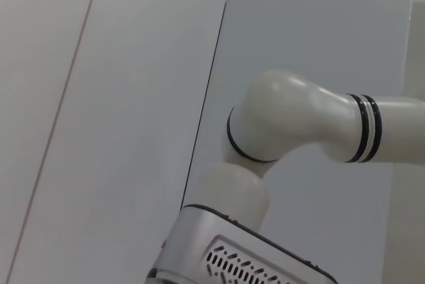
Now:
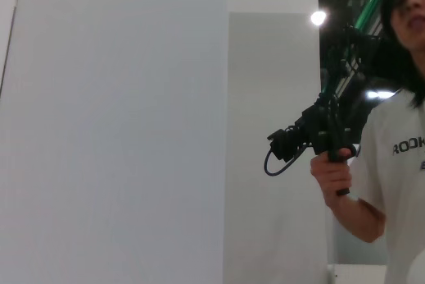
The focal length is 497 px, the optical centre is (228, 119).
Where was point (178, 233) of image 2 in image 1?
[346, 198]
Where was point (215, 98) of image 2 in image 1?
[390, 81]
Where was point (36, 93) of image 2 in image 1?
[236, 72]
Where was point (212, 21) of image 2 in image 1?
[394, 9]
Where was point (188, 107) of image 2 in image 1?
[363, 88]
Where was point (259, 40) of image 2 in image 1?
out of view
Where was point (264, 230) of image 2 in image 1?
out of view
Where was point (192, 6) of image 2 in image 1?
out of view
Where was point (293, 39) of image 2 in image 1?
out of view
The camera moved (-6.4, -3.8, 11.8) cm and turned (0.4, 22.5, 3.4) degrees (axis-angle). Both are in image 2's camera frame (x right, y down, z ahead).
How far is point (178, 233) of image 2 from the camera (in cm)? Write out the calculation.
In image 1: (346, 198)
Lens distortion: small
Corrected for the turn = (346, 198) rotated by (-0.4, -22.5, -3.4) degrees = (153, 199)
Parallax in y = 199 - 233 = -34 px
Pixels from centre = 199 - 119 = 80 px
Depth = (focal length × move down - pixels from centre × move ahead) / parallax = (497 × (-3.8) - 80 × 11.8) / (-34) = (-1888.6 - 944) / (-34) = -2832.6 / (-34) = 83.3 cm
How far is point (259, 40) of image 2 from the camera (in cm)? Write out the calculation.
In image 1: out of view, so can't triangulate
Depth ≈ 201.0 cm
